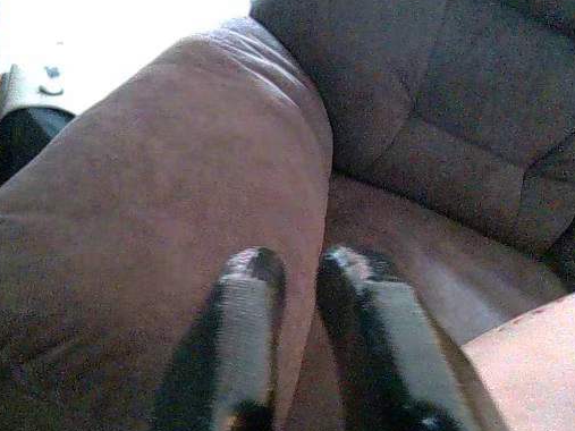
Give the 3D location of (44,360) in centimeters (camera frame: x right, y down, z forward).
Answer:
(-14.1, 8.4, 25.4)

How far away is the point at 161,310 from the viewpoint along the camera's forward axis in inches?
11.06

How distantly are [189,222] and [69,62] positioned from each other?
2.669ft

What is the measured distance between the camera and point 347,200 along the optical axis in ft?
2.236

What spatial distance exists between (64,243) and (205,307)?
0.244 m

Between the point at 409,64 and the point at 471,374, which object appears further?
the point at 409,64

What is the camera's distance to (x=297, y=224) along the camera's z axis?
434 millimetres

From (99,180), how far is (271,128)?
215 millimetres

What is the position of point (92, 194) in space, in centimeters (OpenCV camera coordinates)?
(-13.6, -1.5, 31.1)

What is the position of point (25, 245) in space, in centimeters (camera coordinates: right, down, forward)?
(-16.4, 1.9, 27.6)

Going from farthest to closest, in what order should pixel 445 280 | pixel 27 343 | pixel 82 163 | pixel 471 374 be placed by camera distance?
pixel 445 280
pixel 82 163
pixel 27 343
pixel 471 374

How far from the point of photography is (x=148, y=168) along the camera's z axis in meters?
0.345

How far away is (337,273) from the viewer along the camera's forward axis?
0.084 m

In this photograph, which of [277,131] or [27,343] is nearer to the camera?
[27,343]

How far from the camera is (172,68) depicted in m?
0.494

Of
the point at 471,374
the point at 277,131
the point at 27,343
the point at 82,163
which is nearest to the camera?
the point at 471,374

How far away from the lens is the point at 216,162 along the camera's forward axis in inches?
15.24

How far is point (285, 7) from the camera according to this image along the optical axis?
2.121 ft

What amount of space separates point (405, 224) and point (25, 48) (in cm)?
90.6

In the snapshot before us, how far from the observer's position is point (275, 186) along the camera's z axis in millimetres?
428

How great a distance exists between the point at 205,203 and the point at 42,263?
0.124 meters

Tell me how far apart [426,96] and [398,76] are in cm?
5.6

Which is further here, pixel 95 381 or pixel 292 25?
pixel 292 25
